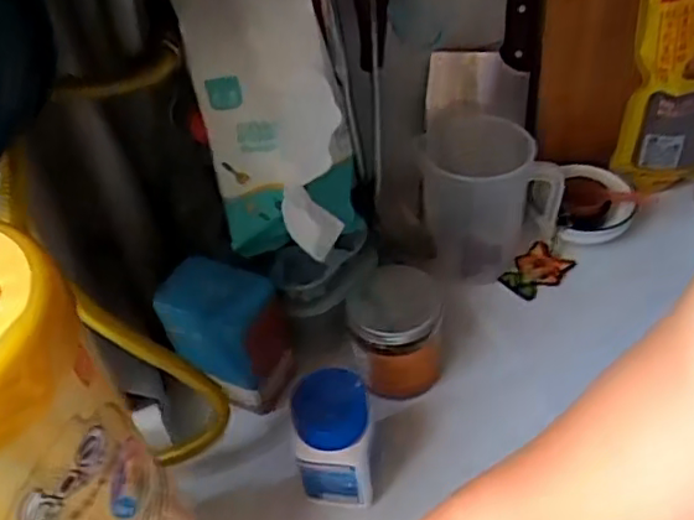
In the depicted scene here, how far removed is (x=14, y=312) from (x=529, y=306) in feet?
1.82

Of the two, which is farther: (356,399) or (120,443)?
(356,399)

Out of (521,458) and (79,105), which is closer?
(521,458)

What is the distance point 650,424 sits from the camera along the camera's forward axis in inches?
11.44

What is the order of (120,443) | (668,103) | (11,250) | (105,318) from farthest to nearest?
(668,103) > (105,318) > (120,443) > (11,250)

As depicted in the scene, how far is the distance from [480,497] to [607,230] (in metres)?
0.47

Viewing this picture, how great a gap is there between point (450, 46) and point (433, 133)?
0.09 metres

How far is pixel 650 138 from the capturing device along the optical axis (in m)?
0.76

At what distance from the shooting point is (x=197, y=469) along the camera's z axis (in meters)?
0.62

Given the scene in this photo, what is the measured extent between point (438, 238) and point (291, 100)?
0.806ft

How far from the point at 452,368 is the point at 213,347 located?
0.22 m

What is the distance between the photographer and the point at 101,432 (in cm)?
32.4

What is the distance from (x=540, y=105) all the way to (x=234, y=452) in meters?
0.47

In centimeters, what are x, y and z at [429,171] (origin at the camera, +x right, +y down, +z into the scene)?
(8.1, -8.7, 69.7)

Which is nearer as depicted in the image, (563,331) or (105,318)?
(105,318)

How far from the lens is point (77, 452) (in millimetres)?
309

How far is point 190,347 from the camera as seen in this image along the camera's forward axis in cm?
61.3

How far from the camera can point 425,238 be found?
0.70 m

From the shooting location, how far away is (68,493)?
0.31 metres

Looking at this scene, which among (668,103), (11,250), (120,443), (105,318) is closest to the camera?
(11,250)

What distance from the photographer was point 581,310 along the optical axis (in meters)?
0.72

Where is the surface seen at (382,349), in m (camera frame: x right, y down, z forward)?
(0.030, 0.076, 0.605)

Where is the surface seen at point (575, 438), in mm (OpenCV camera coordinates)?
(103, 81, 321)
